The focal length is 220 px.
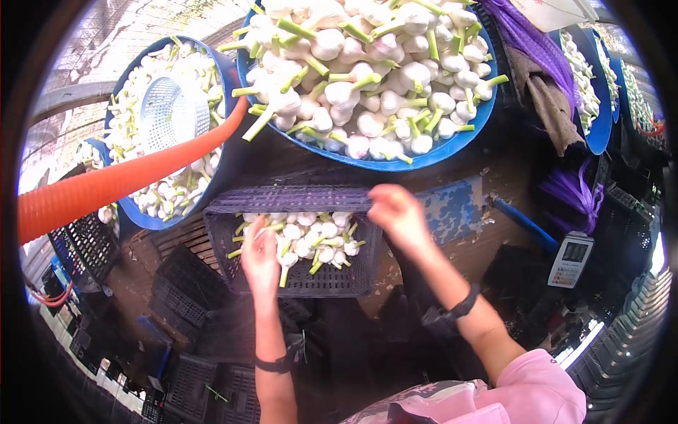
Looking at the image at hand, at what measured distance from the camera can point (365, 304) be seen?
47.82 inches

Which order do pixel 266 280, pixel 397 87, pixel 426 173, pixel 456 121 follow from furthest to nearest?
1. pixel 426 173
2. pixel 456 121
3. pixel 397 87
4. pixel 266 280

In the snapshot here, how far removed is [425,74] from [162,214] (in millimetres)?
830

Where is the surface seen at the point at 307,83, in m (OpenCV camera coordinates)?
(-0.087, -0.284, 0.393)

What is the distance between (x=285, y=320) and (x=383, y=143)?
844mm

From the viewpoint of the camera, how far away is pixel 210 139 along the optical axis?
0.232m

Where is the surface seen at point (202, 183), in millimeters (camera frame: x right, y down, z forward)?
(-391, -89, 479)

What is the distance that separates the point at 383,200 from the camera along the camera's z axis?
36.3 cm

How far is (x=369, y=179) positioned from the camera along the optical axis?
2.502ft

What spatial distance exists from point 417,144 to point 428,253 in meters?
0.292

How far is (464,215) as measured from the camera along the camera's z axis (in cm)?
95.0

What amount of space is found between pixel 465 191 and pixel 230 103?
95.0 centimetres

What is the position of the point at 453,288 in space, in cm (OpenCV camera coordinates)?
(17.2, 11.6, 31.0)

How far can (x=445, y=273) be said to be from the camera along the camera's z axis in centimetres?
31.0

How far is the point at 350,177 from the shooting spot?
0.769 metres

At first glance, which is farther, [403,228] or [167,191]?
[167,191]

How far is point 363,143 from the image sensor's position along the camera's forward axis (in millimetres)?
489

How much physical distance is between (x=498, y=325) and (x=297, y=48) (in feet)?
1.944

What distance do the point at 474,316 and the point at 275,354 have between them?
0.343 metres

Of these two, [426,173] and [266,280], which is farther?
[426,173]

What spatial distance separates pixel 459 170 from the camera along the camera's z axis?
1.303 meters

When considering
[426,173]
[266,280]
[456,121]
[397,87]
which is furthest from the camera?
[426,173]
